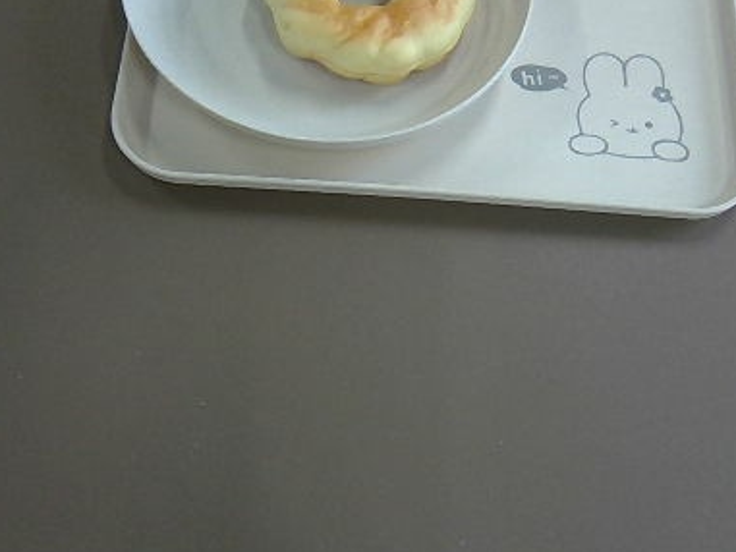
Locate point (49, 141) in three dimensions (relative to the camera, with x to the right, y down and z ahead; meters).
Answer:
(-0.148, -0.062, 0.432)

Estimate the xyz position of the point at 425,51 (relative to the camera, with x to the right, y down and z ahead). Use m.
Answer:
(0.028, -0.106, 0.431)

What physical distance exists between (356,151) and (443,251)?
6.4cm

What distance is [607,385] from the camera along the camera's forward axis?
389 mm

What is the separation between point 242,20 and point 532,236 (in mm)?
180

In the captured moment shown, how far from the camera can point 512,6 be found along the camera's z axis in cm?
45.5

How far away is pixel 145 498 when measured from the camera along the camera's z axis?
362mm

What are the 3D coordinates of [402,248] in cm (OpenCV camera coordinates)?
(1.6, -1.3, 41.5)

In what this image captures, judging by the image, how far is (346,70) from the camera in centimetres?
43.0

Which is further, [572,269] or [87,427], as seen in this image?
[572,269]

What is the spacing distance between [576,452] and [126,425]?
7.46 inches

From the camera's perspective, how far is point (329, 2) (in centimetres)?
43.1

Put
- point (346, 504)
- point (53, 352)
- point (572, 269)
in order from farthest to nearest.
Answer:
1. point (572, 269)
2. point (53, 352)
3. point (346, 504)

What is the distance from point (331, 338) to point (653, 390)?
144mm

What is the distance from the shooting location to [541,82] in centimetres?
45.6

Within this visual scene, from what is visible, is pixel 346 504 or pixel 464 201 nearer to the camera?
pixel 346 504

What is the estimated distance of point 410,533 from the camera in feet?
1.178

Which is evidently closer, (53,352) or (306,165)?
(53,352)

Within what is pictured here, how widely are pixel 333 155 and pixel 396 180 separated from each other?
0.106 feet

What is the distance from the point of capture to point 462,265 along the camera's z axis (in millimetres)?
412

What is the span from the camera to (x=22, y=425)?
0.374 meters

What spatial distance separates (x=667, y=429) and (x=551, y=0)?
0.234m

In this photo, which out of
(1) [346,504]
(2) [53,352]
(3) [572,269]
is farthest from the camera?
(3) [572,269]
